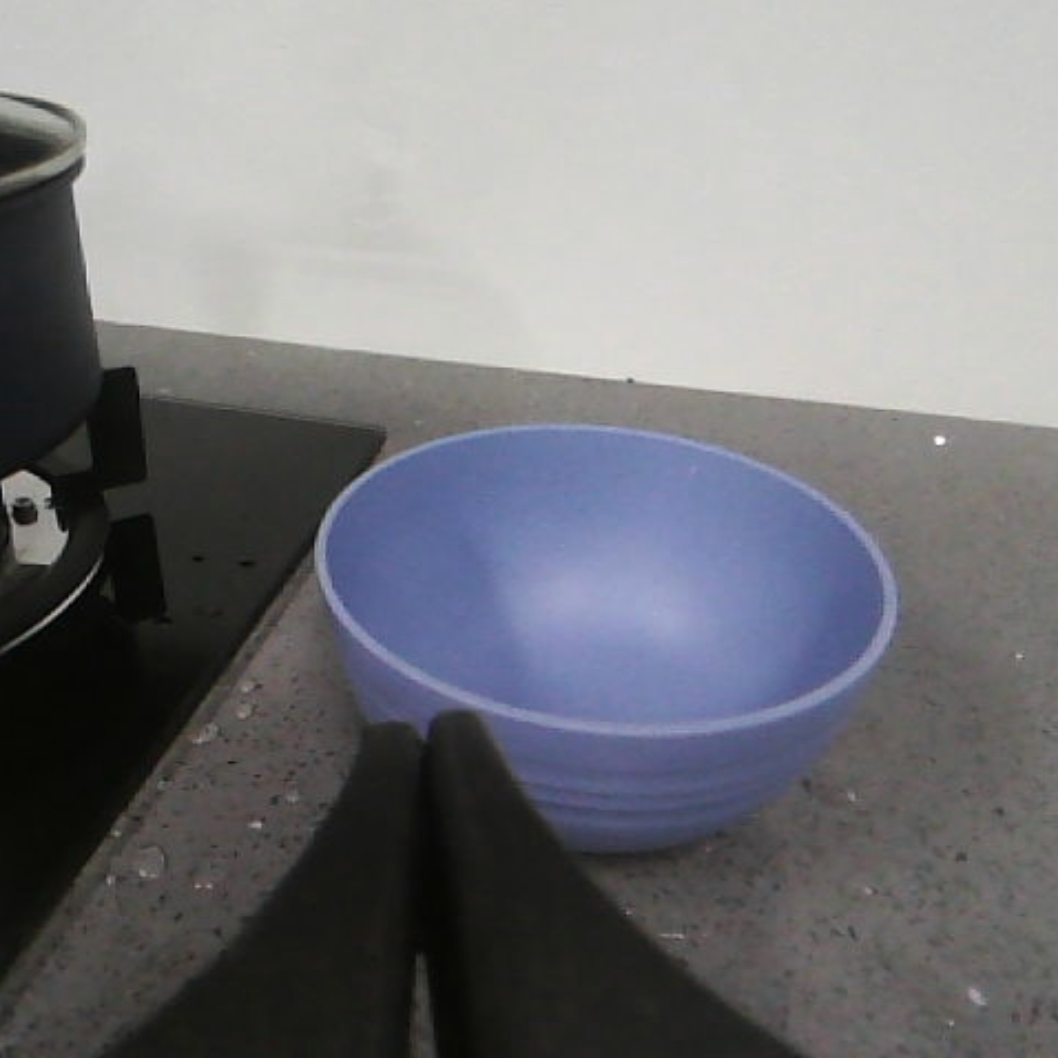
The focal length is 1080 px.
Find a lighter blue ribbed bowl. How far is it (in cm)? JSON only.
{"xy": [605, 623], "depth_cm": 34.9}
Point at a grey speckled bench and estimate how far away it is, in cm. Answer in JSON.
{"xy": [999, 884], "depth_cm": 28.3}
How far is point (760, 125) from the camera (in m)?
0.518
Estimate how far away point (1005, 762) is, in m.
0.323
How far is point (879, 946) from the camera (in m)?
0.265
